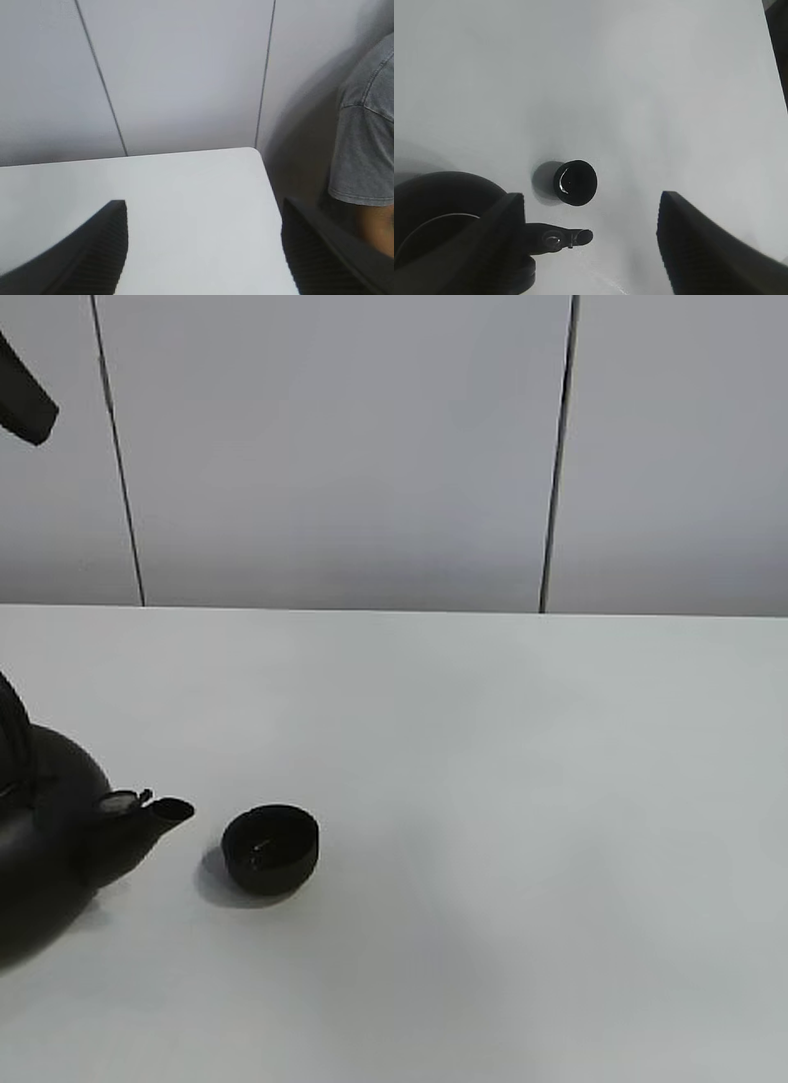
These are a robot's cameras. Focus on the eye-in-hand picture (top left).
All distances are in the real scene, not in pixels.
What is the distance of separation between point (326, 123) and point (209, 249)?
0.463 m

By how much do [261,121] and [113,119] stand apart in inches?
14.60

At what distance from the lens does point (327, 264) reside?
0.080 metres

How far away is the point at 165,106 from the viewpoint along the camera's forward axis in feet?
2.356

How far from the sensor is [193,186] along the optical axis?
0.722 metres

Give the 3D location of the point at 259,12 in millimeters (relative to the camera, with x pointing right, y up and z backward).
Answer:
(115, 230, -572)

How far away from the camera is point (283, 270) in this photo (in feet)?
2.015

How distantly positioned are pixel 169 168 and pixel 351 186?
1.320ft

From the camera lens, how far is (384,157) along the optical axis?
58.2 cm

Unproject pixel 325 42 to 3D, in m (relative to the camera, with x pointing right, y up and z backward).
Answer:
(0.263, 0.195, -0.637)

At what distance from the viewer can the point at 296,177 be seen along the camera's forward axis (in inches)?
39.83

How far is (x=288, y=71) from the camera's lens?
0.683 metres

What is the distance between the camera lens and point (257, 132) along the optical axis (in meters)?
0.832

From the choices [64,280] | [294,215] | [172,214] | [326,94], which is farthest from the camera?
[326,94]

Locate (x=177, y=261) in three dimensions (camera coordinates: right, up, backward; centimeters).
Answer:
(-3.8, -24.6, -61.1)

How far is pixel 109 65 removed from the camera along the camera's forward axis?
0.617m

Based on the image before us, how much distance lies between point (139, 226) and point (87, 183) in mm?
164

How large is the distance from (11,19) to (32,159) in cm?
38.9

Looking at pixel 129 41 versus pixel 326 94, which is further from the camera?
pixel 326 94

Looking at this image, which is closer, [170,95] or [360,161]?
[360,161]

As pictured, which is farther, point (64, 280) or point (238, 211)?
point (238, 211)

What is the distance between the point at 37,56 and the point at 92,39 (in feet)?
0.365

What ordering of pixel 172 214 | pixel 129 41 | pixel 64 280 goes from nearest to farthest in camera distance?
pixel 64 280 < pixel 129 41 < pixel 172 214
